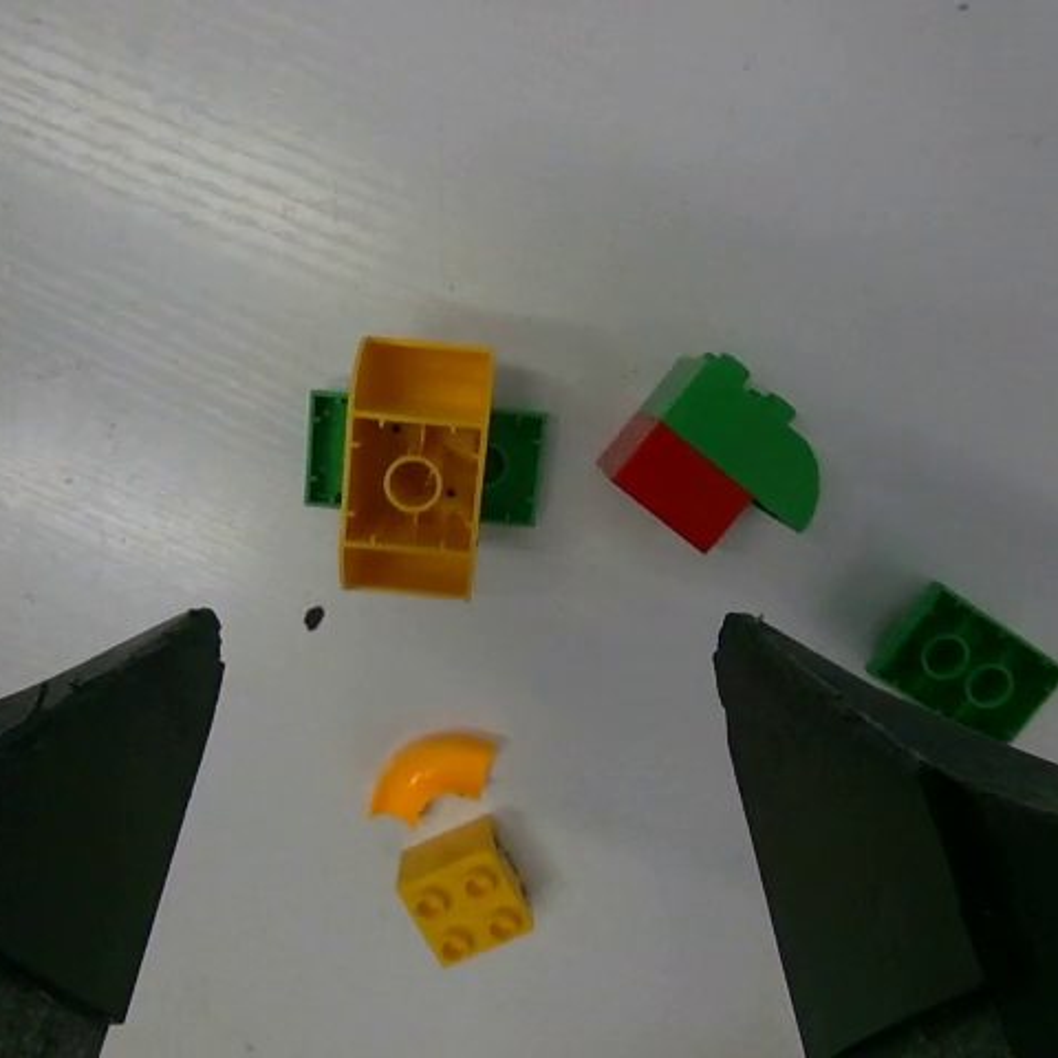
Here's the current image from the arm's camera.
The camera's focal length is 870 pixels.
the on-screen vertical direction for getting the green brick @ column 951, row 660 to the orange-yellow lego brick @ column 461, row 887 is down
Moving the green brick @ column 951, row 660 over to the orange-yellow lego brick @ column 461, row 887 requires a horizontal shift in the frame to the left.
